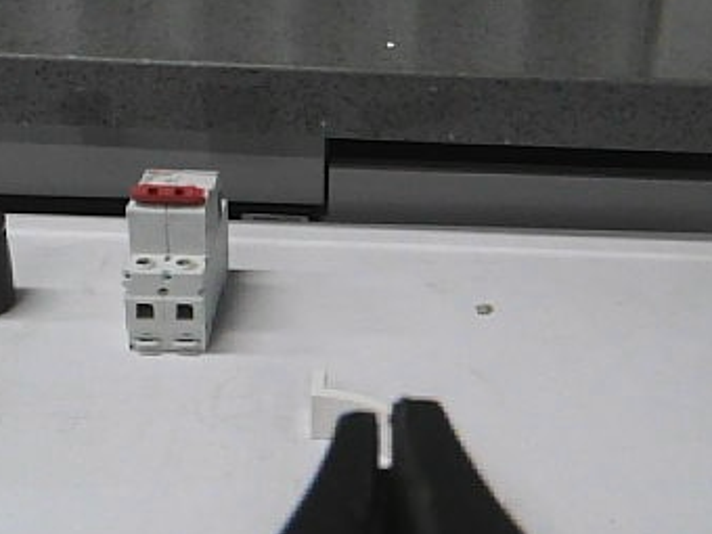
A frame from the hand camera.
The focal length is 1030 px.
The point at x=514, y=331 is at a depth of 19.6 inches.
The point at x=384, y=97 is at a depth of 21.2 inches.
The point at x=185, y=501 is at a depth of 15.4 inches.
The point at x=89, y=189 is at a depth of 23.1 inches.
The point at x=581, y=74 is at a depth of 21.2 inches.
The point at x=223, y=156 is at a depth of 22.7 inches.
